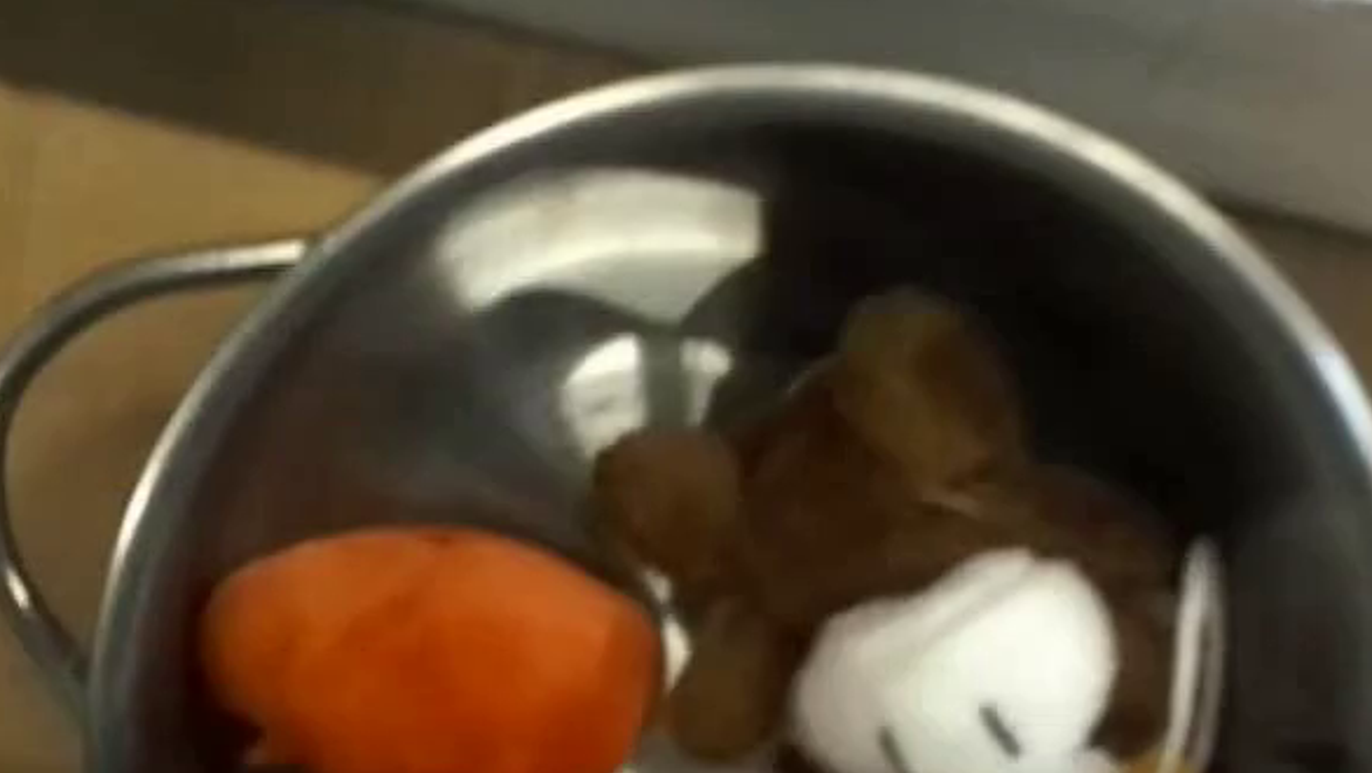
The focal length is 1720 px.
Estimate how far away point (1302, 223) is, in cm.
20.8
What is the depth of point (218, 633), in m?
0.172
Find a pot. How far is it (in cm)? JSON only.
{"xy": [598, 277], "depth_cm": 18.3}
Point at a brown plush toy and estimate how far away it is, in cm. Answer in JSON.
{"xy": [818, 511], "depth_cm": 18.2}
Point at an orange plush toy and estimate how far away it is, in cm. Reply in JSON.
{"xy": [431, 664], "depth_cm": 16.0}
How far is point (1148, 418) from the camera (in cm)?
18.1
